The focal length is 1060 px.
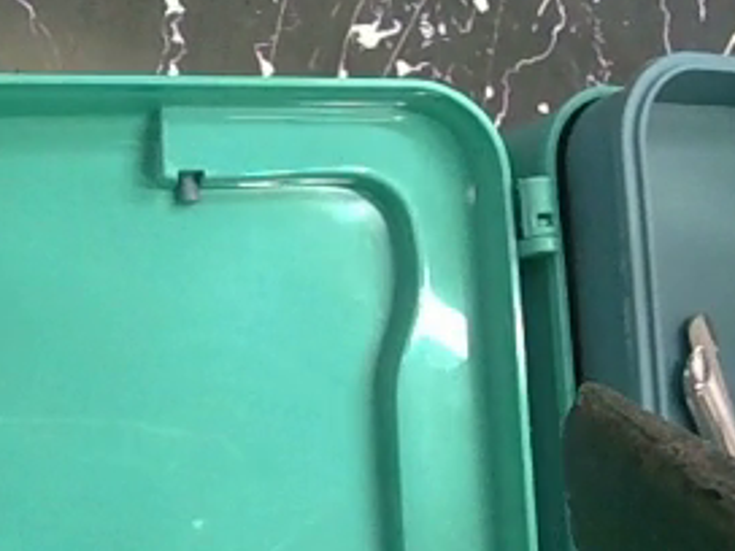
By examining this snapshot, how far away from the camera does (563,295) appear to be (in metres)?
0.27

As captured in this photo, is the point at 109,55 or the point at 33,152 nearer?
the point at 33,152

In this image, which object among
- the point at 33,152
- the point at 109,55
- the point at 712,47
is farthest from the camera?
the point at 712,47

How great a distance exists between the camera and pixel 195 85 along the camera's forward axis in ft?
0.83

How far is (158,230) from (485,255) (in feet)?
0.27

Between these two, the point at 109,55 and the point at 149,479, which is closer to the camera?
the point at 149,479

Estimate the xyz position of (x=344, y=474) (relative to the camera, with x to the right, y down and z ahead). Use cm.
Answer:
(-0.6, 5.0, 26.6)

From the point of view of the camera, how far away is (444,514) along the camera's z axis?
0.27m

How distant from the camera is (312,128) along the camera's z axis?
26.8 centimetres

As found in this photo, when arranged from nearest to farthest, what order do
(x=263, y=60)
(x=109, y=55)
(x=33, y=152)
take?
(x=33, y=152), (x=109, y=55), (x=263, y=60)

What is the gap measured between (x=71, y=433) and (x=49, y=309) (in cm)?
3.0

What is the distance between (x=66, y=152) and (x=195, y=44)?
0.12m

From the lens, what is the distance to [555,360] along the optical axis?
10.42 inches

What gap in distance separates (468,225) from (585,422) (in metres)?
0.14

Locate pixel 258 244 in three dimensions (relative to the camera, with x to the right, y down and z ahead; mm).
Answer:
(-28, -8, 267)

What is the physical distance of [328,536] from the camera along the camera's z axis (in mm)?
263

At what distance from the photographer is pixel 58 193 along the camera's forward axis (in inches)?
9.95

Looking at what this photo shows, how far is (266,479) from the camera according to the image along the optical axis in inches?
10.29

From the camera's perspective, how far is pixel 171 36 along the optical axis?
0.36 m

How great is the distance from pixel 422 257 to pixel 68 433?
3.86 inches

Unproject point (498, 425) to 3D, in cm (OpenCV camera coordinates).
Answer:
(3.2, 3.7, 26.8)
